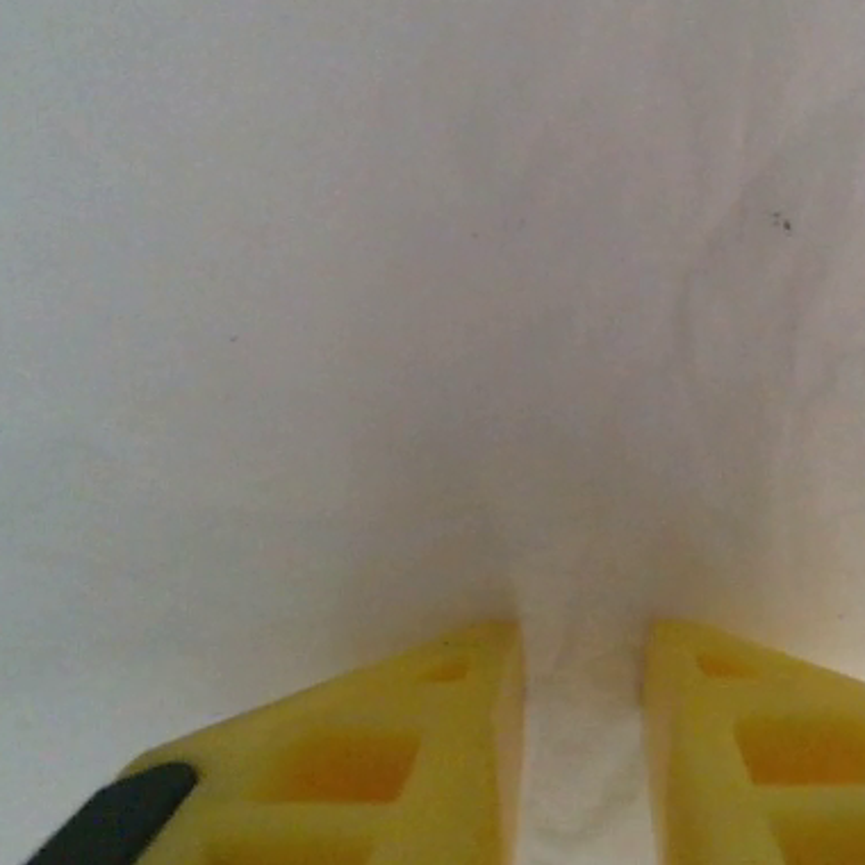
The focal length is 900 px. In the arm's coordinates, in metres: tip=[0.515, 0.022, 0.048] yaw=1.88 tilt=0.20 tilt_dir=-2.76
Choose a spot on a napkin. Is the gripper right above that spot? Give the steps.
Napkin: at (567, 242)
Spot straight below the gripper: (582, 664)
Error right in the image ≈ -0.001 m
Error up in the image ≈ 0.044 m
Image right, in the arm's axes = (cos(yaw), sin(yaw)) = (cos(1.88), sin(1.88)) = (-0.304, 0.953)
Image up, in the arm's axes = (-sin(yaw), cos(yaw)) = (-0.953, -0.304)
Move = error right × image right + error up × image up = -0.001 × (-0.304, 0.953) + 0.044 × (-0.953, -0.304) = (-0.042, -0.014) m
New position = tip + move = (0.515, 0.022) + (-0.042, -0.014) = (0.473, 0.008) m
Length of the move = √((-0.042)² + (-0.014)²) = 0.044 m
Lined up (within 0.02 m)? 0.044 ≥ 0.02, so no
